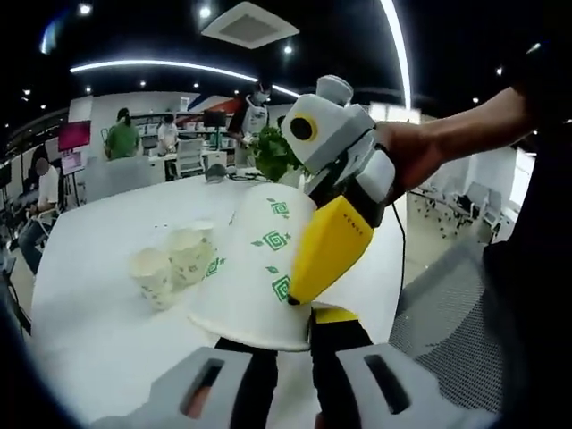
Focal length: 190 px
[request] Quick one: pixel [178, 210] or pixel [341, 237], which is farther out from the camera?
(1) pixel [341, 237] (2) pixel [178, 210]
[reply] (2) pixel [178, 210]
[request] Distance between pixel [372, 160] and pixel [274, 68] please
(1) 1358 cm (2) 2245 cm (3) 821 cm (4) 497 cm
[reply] (4) 497 cm
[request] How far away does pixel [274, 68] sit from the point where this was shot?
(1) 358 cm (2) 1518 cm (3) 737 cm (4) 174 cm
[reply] (1) 358 cm
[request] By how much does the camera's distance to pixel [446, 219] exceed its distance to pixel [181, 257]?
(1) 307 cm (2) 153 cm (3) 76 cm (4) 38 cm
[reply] (1) 307 cm
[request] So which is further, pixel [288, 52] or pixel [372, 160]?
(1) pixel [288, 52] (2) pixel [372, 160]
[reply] (1) pixel [288, 52]
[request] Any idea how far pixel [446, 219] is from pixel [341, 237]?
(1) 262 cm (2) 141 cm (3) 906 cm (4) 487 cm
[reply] (4) 487 cm
